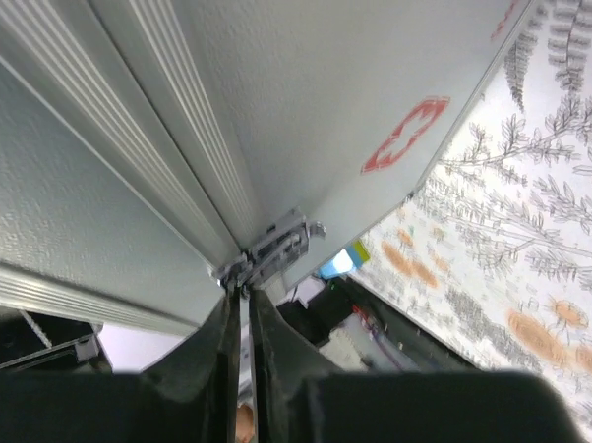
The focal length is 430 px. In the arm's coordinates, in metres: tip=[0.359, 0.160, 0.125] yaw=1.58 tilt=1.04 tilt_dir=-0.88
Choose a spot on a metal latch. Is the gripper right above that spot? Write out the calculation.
Metal latch: pixel (280, 248)
Where the gripper would land: (284, 263)
Error right in the picture ≈ -0.005 m
Error up in the picture ≈ 0.006 m
Picture right, in the arm's axes = (cos(yaw), sin(yaw)) = (cos(1.58), sin(1.58)) = (-0.009, 1.000)
Picture up, in the arm's axes = (-sin(yaw), cos(yaw)) = (-1.000, -0.009)
Move = error right × picture right + error up × picture up = -0.005 × (-0.009, 1.000) + 0.006 × (-1.000, -0.009) = (-0.006, -0.005) m
Target = tip + move = (0.359, 0.160) + (-0.006, -0.005) = (0.353, 0.155) m
Length of the move = √((-0.006)² + (-0.005)²) = 0.008 m
Lined up (within 0.02 m)? 0.008 < 0.02, so yes
